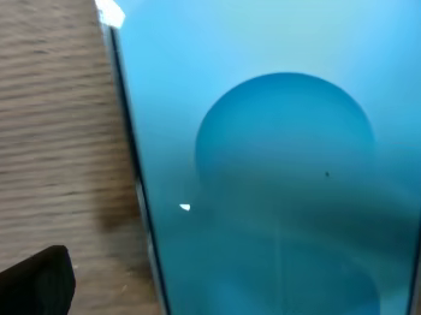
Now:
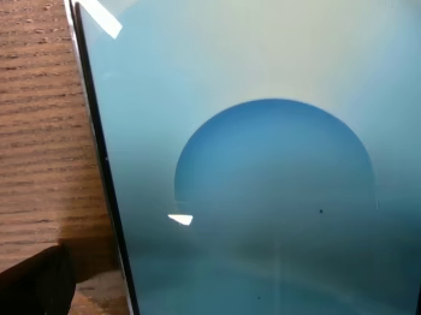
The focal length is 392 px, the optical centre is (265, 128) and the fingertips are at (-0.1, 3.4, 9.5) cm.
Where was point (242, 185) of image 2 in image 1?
[257, 153]
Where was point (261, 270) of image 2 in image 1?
[270, 229]
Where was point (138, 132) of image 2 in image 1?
[163, 107]
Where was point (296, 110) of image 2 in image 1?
[304, 82]
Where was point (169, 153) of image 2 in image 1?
[190, 125]
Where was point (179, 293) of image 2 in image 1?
[200, 253]
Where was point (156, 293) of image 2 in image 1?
[178, 254]
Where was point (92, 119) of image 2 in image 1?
[121, 97]
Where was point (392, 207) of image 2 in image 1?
[391, 170]
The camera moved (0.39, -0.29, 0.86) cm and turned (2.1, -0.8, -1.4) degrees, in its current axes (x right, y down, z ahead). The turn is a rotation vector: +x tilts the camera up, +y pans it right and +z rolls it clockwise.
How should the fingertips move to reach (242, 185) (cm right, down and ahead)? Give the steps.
Same point in image 1: (257, 153)
Lens distortion: small
With the camera's turn undone = (257, 153) rotated by (-2.1, 0.8, 1.4) degrees = (262, 167)
Disparity in x = 262 - 242 = 20 px
Pixels from centre = 262 - 265 = -3 px
Depth = (focal length * move right - pixels from centre * move ahead) / disparity = (392 * 0.39 - (-3) * 0.86) / 20 = (152.88 - (-2.58)) / 20 = 155.46 / 20 = 7.8 cm
Right of the camera = (x - centre x) * depth / focal length = (242 - 265) * 7.8 / 392 = -0.5 cm
Down from the camera = (y - centre y) * depth / focal length = (185 - 128) * 7.8 / 392 = 1.1 cm
Offset = (right, down, depth) - fingertips = (-0.5, 1.1, 7.8) - (-0.1, 3.4, 9.5) = (-0.4, -2.3, -1.7) cm
If I closed now, would that point be between the fingertips? no
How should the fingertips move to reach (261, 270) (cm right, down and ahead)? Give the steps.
Same point in image 1: (270, 229)
Lens distortion: small
With the camera's turn undone = (270, 229) rotated by (-2.1, 0.8, 1.4) degrees = (273, 245)
Disparity in y = 245 - 270 = -25 px
Pixels from centre = 245 - 128 = 117 px
Depth = (focal length * move down - pixels from centre * move ahead) / disparity = (392 * (-0.29) - 117 * 0.86) / (-25) = (-113.68 - 100.62) / (-25) = -214.3 / (-25) = 8.6 cm
Right of the camera = (x - centre x) * depth / focal length = (261 - 265) * 8.6 / 392 = -0.1 cm
Down from the camera = (y - centre y) * depth / focal length = (270 - 128) * 8.6 / 392 = 3.1 cm
Offset = (right, down, depth) - fingertips = (-0.1, 3.1, 8.6) - (-0.1, 3.4, 9.5) = (0.0, -0.3, -0.9) cm
If I closed now, would that point be between the fingertips? yes
